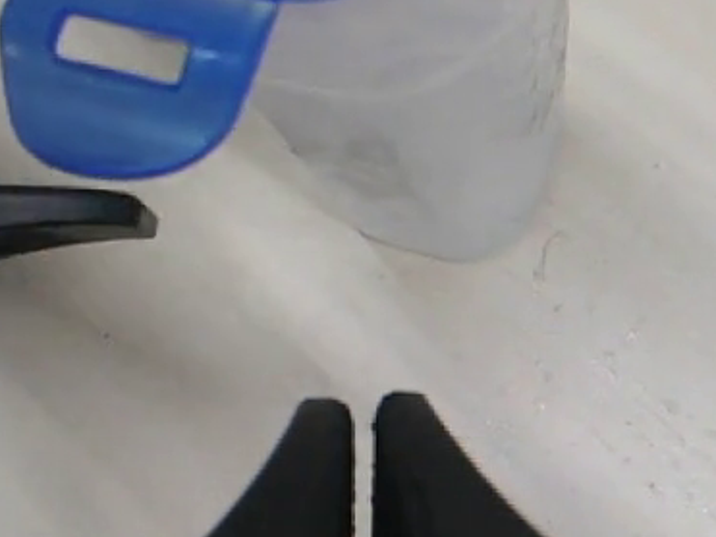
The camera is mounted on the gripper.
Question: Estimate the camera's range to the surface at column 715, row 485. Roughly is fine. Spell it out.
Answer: Ten inches.

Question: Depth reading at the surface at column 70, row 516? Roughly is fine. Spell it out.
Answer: Eleven inches.

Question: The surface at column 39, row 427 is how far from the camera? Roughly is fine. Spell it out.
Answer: Twelve inches.

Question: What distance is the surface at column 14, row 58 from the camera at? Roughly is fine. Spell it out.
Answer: Four inches.

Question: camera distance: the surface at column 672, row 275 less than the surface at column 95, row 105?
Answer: No.

